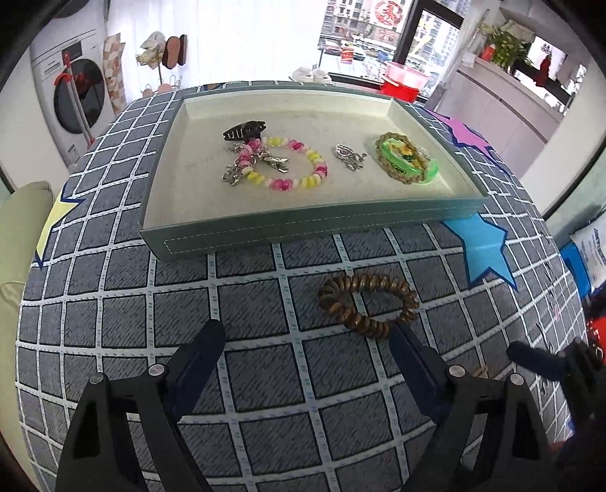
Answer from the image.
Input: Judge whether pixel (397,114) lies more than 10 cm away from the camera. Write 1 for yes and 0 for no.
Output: 1
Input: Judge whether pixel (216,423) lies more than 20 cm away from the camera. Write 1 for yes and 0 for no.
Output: 0
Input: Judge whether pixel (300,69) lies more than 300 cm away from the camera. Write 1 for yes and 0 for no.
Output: 0
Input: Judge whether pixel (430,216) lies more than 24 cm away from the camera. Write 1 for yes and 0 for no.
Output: 0
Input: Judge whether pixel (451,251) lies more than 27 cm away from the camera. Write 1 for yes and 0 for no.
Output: 0
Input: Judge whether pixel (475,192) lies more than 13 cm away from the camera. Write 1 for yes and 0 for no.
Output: 1
